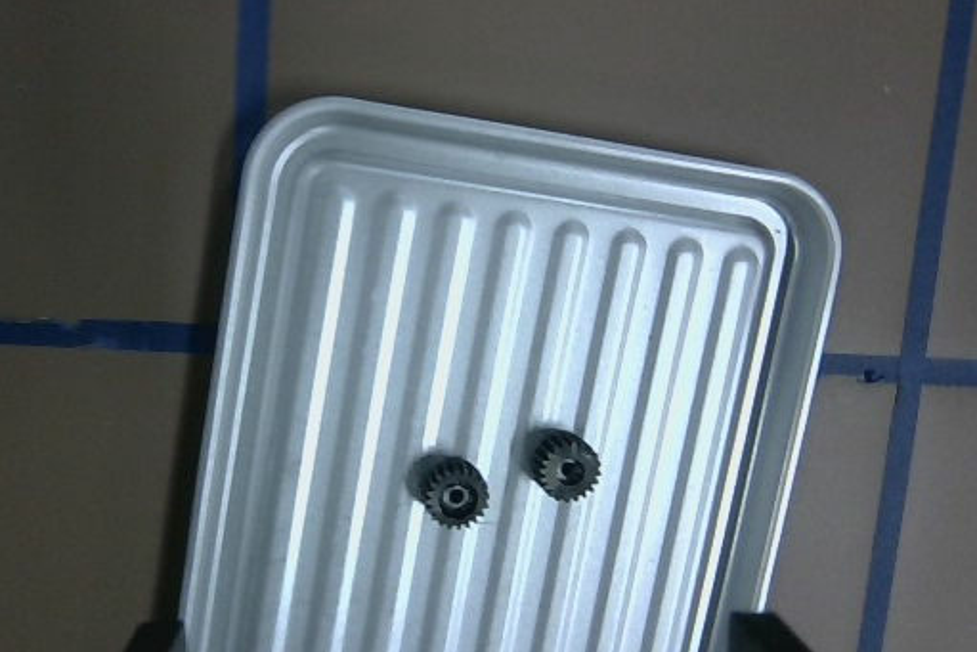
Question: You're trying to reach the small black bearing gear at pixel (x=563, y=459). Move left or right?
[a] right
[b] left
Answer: a

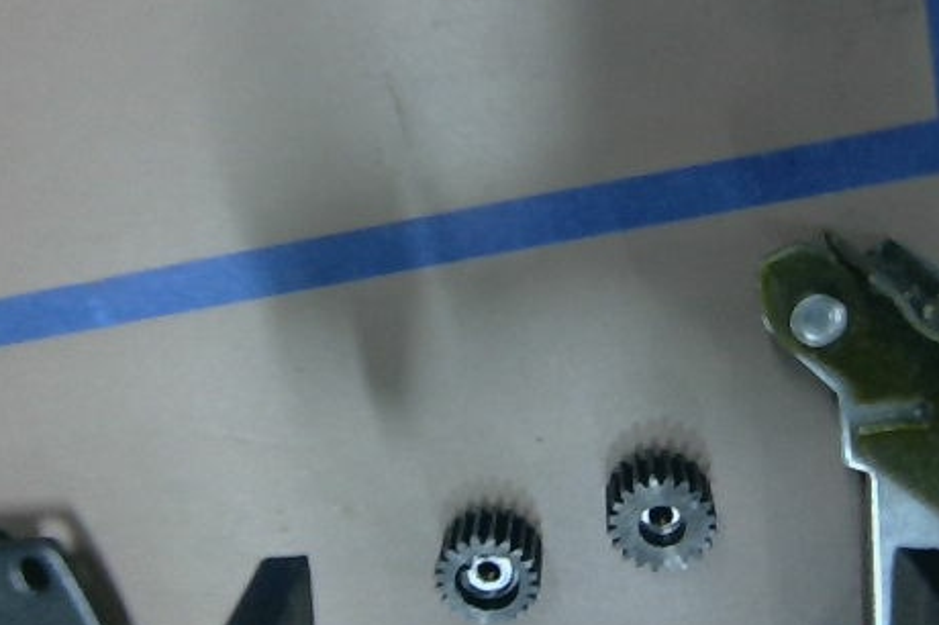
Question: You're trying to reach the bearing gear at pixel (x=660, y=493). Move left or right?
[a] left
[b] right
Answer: b

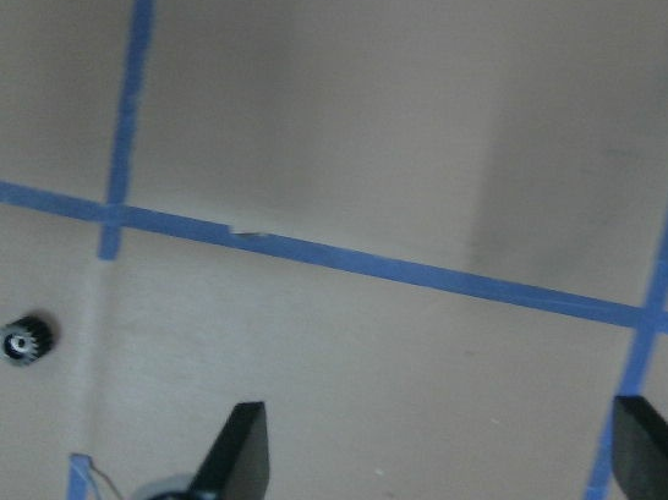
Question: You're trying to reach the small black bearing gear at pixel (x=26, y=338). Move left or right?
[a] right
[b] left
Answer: b

